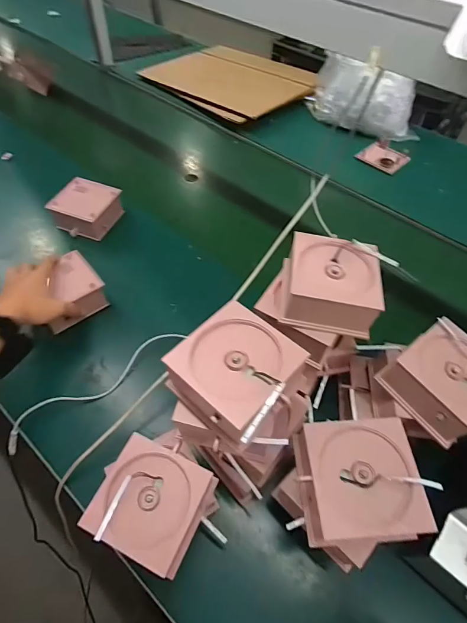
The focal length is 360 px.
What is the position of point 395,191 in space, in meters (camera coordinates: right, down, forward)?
(0.426, -0.316, 0.947)

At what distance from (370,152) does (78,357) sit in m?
0.85

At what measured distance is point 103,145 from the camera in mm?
1248

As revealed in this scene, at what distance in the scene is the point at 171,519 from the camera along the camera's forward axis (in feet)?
1.23

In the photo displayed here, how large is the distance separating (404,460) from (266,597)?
9.44 inches

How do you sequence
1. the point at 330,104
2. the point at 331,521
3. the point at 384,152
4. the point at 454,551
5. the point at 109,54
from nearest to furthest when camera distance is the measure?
the point at 331,521, the point at 454,551, the point at 384,152, the point at 330,104, the point at 109,54

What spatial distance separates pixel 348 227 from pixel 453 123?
576 mm

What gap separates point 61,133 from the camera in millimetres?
1168

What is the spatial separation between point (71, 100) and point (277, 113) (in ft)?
2.10

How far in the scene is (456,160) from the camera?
34.22 inches

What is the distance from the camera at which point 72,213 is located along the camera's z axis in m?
0.69

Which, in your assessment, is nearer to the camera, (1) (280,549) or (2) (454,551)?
(2) (454,551)

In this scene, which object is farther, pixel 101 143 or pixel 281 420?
pixel 101 143

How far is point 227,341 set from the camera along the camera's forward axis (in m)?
0.36

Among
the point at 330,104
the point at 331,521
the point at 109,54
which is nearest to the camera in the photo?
the point at 331,521

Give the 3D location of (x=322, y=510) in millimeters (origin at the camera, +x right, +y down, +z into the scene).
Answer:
(82, 184, 331)

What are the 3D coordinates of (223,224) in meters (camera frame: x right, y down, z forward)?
(-0.021, -0.189, 0.782)

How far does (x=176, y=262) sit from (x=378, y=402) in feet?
1.50

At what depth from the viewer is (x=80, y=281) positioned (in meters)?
0.60

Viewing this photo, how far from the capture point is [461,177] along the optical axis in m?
0.85

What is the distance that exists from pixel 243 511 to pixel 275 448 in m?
0.13

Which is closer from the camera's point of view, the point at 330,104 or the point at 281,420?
the point at 281,420

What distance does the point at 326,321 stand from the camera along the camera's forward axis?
427mm
